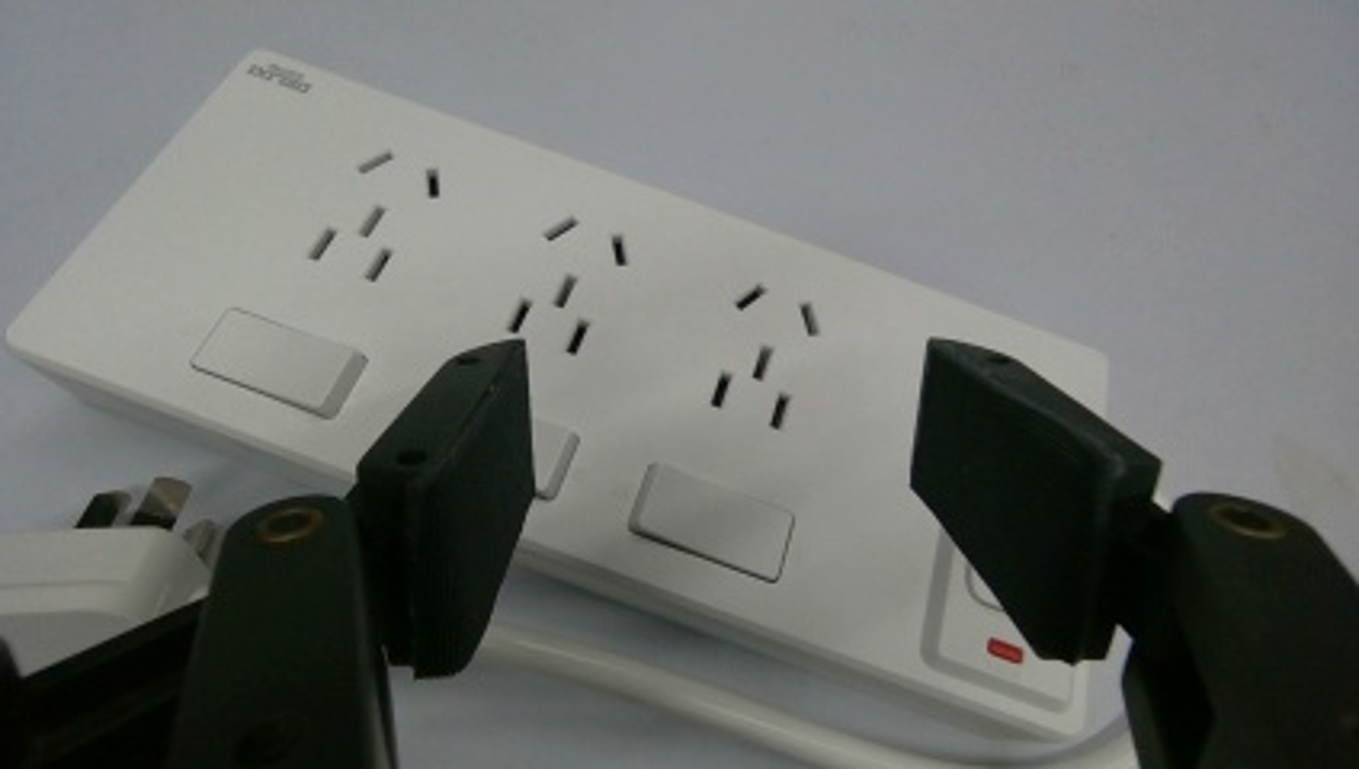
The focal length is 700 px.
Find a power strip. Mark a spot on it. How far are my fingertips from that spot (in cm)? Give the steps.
Where the fingertips would meet: at (741, 397), depth ≈ 11.2 cm
Power strip: at (341, 238), depth ≈ 14.6 cm
Forward = object depth - fingertip depth = 14.6 - 11.2 = 3.4 cm
Right of the fingertips ≈ -8.1 cm
Down from the fingertips ≈ -3.3 cm
Straight-line distance = sqrt(forward^2 + right^2 + down^2) = sqrt(3.4^2 + (-8.1)^2 + (-3.3)^2) = 9.4 cm
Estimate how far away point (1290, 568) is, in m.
0.06
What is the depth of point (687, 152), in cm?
19.5
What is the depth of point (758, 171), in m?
0.20
